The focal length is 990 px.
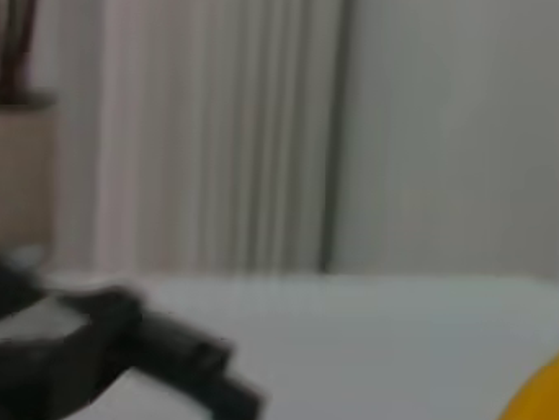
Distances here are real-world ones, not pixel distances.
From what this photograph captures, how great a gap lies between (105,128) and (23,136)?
0.34 m

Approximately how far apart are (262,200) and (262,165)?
2.77 inches

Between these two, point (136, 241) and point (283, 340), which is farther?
point (136, 241)

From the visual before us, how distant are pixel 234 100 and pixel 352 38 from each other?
0.24m

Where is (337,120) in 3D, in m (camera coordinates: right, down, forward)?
(0.109, -0.169, 1.847)

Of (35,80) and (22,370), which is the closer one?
(22,370)

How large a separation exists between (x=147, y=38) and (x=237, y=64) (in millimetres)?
164

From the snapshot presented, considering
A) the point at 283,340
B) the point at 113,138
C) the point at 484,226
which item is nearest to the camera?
the point at 283,340

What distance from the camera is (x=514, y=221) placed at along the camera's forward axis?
3.885ft

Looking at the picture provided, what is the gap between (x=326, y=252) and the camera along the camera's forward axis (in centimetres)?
195.4

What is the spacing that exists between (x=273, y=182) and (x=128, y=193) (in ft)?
0.89

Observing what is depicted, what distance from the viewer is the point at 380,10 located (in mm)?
1585

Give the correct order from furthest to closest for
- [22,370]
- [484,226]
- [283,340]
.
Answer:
[484,226], [283,340], [22,370]

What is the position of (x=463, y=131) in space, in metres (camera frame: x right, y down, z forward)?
(0.246, -0.105, 1.308)

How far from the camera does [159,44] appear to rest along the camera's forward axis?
1.72 m

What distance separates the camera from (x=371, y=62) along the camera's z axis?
164.5 centimetres

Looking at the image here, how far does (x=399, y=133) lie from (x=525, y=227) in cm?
41.9

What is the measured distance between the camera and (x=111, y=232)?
6.026ft

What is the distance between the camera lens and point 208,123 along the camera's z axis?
1805 mm

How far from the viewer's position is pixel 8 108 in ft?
6.72

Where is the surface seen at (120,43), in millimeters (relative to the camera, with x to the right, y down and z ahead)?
(-272, -286, 1708)

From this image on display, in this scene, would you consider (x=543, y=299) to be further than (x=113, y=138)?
No

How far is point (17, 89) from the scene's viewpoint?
2.12 m
